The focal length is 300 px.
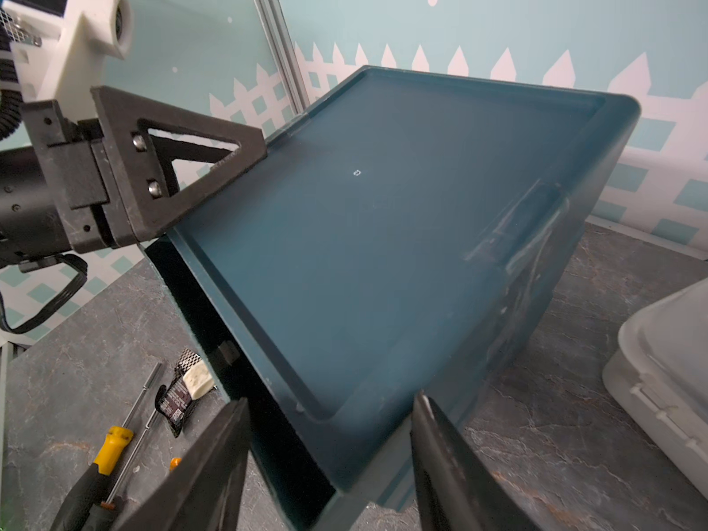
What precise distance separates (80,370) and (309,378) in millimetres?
517

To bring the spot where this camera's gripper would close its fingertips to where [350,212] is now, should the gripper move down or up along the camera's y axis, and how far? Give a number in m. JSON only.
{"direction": "up", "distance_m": 0.074}

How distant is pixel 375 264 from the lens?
0.438ft

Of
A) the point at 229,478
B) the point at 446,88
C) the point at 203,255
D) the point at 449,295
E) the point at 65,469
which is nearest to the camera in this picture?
the point at 229,478

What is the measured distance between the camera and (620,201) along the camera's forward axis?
1.265ft

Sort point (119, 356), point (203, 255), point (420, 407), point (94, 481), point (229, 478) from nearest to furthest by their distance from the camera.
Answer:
point (229, 478)
point (420, 407)
point (203, 255)
point (94, 481)
point (119, 356)

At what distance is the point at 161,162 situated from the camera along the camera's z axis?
15.6cm

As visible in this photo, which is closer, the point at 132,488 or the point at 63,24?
the point at 63,24

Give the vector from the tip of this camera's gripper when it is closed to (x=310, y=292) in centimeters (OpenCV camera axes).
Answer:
(-1.0, -3.7, 3.4)

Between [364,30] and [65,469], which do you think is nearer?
[65,469]

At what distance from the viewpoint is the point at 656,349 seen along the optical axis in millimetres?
218

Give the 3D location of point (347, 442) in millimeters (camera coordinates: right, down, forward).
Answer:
(-3, 51, 94)

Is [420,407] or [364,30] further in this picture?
[364,30]

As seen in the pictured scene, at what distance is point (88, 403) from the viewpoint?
0.379 m

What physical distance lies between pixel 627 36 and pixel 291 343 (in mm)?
405

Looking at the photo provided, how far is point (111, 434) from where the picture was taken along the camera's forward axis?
1.047 feet

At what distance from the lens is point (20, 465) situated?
1.132 ft

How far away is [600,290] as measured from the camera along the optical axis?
337 mm

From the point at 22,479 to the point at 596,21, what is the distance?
79.6 centimetres

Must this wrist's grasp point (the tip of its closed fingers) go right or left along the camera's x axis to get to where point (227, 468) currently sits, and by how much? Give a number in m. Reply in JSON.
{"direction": "left", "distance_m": 0.021}

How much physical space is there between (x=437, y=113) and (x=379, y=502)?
0.645 feet

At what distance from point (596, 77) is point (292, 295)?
0.395m

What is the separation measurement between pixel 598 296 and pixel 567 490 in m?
0.177

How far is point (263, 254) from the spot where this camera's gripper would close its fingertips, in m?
0.082

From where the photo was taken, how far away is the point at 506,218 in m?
0.132

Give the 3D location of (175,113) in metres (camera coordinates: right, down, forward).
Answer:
(-0.094, -0.074, 0.145)

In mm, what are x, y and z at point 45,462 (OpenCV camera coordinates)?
(-388, 231, 340)
